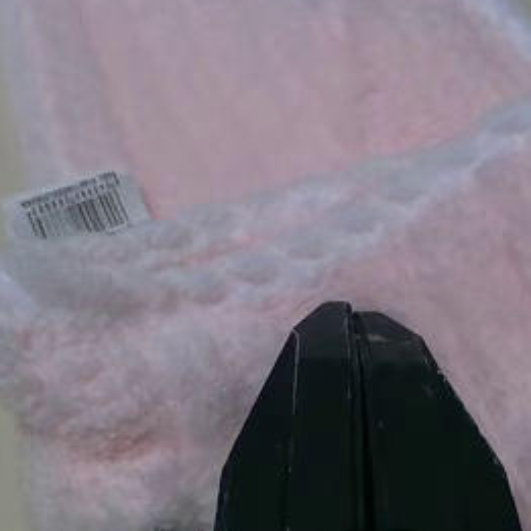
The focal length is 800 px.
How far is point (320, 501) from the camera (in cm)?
10.6
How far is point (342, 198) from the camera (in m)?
0.179
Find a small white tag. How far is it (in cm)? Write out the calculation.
Location: (74, 210)
Edge pixels: (69, 180), (79, 232)
Apparent size = √((79 - 69)² + (232 - 180)²) = 53 px
Actual size ≈ 1.2 cm
Depth = focal length × actual size / apparent size = 800 × 1.2 / 53 = 18.1 cm
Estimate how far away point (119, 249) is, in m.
0.175
